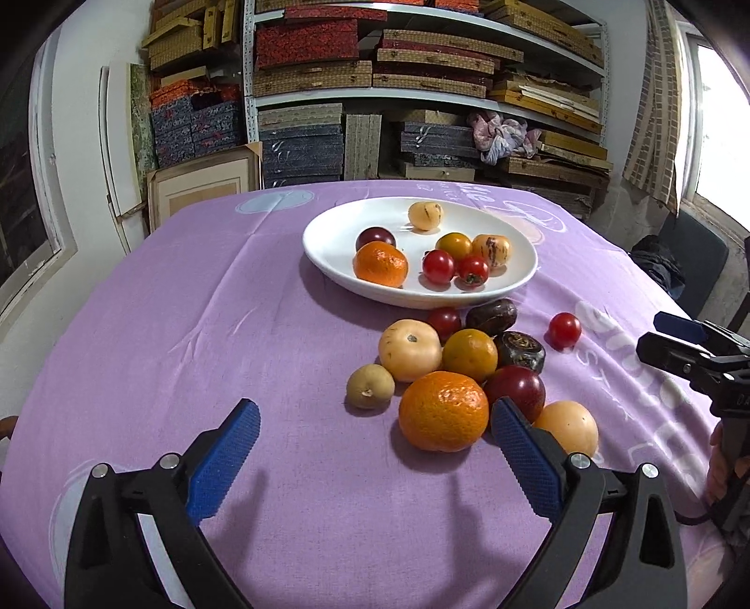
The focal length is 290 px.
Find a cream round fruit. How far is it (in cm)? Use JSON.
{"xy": [409, 349], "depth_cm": 18.0}
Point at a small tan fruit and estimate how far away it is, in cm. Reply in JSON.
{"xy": [371, 387], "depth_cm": 16.7}
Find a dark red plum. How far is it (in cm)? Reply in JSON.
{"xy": [516, 387], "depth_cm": 14.9}
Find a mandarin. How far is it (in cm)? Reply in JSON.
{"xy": [381, 263], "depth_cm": 23.0}
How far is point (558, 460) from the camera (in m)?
0.065
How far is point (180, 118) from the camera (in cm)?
94.6
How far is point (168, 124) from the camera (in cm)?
94.6
